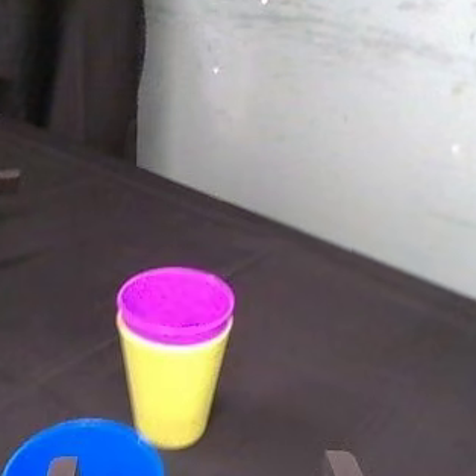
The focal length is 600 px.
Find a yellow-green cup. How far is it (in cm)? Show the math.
Location: (176, 311)
Edge pixels: (166, 448), (179, 266)
Apparent size = √((179 − 166)² + (448 − 266)²) = 182 px
Actual size ≈ 10.8 cm
Depth = focal length × actual size ÷ apparent size = 600 × 10.8 ÷ 182 = 35.6 cm
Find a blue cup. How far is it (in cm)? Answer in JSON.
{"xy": [122, 470], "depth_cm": 26.8}
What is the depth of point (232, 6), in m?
0.897
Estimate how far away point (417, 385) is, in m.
0.414
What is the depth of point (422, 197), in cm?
78.1
